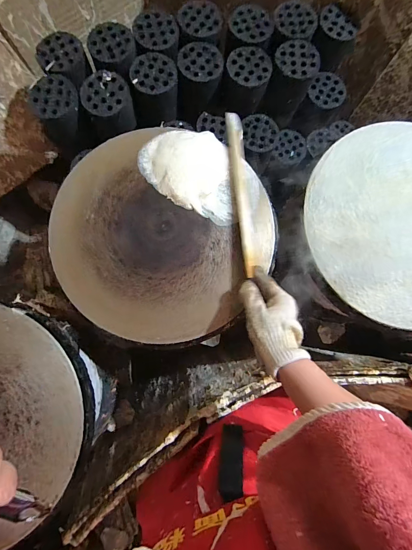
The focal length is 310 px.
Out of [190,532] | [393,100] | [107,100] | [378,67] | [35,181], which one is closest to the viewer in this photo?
[190,532]

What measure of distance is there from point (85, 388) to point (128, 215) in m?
0.297

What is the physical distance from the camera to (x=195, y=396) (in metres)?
0.675

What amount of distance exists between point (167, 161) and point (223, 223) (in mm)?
145

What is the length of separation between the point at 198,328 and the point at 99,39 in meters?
0.642

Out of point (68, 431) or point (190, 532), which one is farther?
point (68, 431)

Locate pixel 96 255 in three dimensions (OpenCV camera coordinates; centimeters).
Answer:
(-18.3, -3.2, 51.3)

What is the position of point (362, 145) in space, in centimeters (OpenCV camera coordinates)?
(28.8, -23.9, 56.4)

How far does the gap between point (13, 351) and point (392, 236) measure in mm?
669

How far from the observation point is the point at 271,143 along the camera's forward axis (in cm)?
73.8

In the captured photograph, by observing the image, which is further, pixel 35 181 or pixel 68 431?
pixel 35 181

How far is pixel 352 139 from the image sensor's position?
1.845ft

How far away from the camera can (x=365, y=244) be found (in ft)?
1.779

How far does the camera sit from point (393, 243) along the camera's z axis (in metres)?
0.542

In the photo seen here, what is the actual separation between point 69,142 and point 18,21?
46.7 centimetres

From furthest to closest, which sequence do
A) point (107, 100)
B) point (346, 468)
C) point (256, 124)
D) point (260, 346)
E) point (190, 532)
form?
point (256, 124), point (107, 100), point (260, 346), point (190, 532), point (346, 468)

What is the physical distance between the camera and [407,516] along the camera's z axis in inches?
6.20

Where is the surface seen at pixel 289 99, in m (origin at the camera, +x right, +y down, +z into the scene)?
(0.215, -0.452, 0.790)

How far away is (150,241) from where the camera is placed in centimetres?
51.8

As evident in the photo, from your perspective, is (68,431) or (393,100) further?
(393,100)

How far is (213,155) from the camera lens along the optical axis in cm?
55.3

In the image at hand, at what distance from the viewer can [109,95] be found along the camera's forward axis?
636 millimetres

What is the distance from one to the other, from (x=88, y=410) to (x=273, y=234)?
428mm
